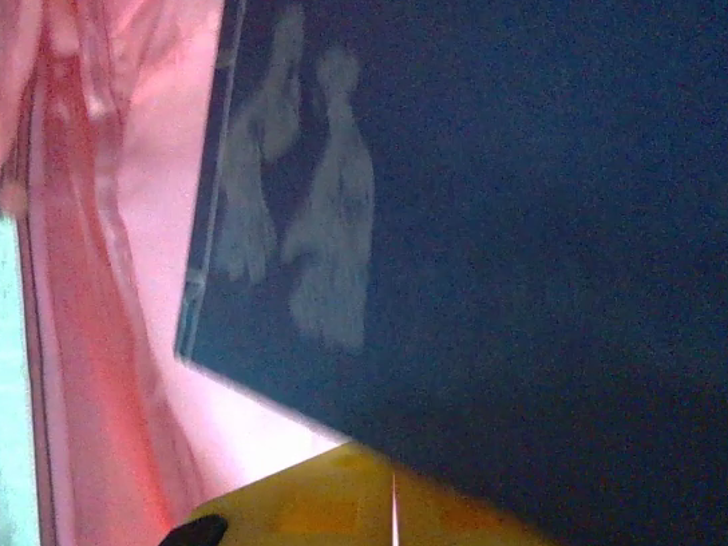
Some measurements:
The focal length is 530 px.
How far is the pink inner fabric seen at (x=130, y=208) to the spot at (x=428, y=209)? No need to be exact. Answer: 172 mm
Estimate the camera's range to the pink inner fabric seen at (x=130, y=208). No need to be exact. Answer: 211 mm
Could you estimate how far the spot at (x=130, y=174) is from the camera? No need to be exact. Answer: 211 mm
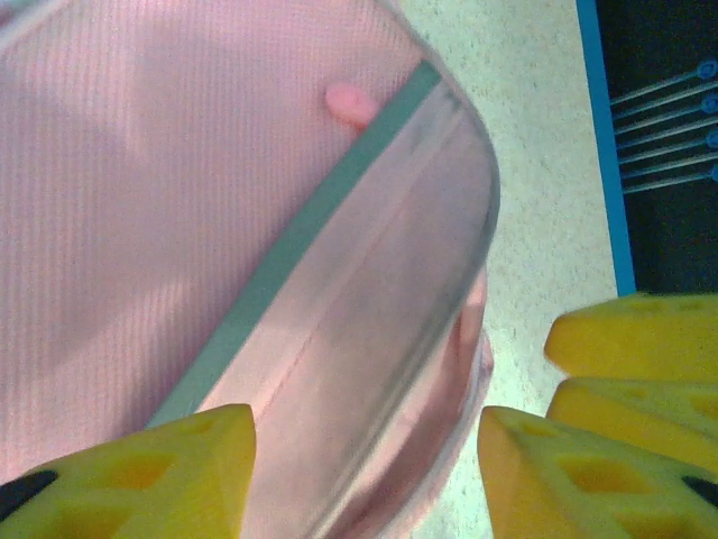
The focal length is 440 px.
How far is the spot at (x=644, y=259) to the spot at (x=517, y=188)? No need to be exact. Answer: 259 mm
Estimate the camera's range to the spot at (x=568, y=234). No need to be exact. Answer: 437 mm
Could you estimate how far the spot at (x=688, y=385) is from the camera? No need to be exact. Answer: 85 mm
